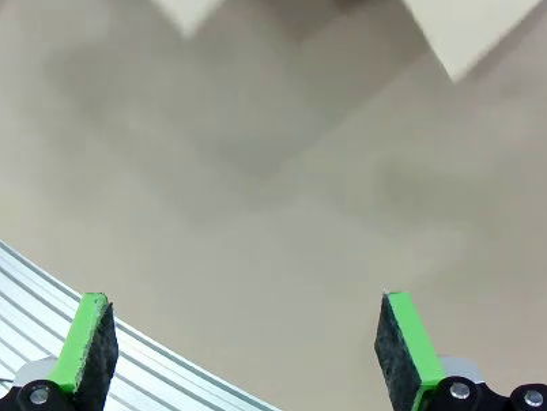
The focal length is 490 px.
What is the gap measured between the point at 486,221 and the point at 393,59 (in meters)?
0.17

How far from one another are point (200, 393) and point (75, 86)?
38.0 centimetres

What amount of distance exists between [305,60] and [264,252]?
0.579 feet

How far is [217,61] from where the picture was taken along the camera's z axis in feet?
1.44

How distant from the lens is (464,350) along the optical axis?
41.0 cm

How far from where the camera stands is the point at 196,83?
441 mm

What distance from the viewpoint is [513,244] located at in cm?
41.1

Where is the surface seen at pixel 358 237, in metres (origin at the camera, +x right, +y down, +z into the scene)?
(0.074, 0.028, 0.423)

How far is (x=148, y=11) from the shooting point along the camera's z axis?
0.45 metres

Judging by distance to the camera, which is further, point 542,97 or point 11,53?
point 11,53

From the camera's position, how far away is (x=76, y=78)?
1.481ft

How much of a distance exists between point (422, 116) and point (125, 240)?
0.959ft

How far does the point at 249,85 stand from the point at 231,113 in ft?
0.10

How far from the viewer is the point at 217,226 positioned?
433mm

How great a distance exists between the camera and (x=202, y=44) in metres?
0.44

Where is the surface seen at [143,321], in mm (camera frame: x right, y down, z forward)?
(-119, 107, 434)

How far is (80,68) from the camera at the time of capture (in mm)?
451

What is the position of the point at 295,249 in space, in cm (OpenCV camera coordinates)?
(1.9, 3.9, 42.7)
